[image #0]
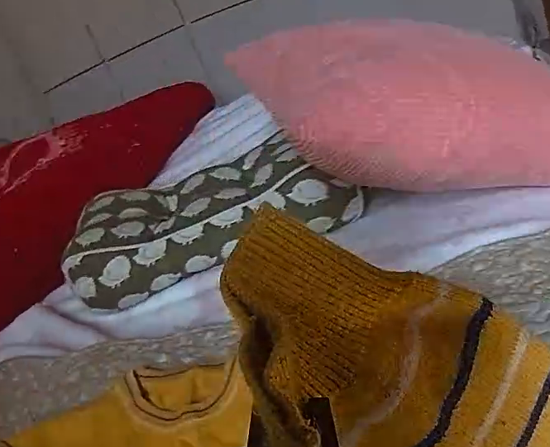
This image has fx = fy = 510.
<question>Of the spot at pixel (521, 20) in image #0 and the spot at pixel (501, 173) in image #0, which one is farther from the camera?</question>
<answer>the spot at pixel (521, 20) in image #0</answer>
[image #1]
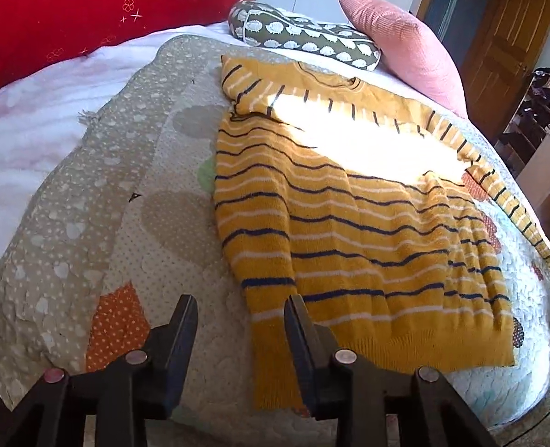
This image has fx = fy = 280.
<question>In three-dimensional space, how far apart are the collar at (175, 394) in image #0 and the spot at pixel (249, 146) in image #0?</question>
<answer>about 630 millimetres</answer>
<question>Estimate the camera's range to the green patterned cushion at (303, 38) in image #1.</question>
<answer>about 599 millimetres</answer>
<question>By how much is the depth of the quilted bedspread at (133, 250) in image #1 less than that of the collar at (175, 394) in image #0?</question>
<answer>270 millimetres</answer>
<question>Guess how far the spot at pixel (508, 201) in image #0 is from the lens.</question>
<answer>about 548 millimetres</answer>
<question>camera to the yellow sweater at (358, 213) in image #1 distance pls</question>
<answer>about 275 millimetres</answer>
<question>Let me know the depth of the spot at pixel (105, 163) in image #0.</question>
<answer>about 952 millimetres</answer>
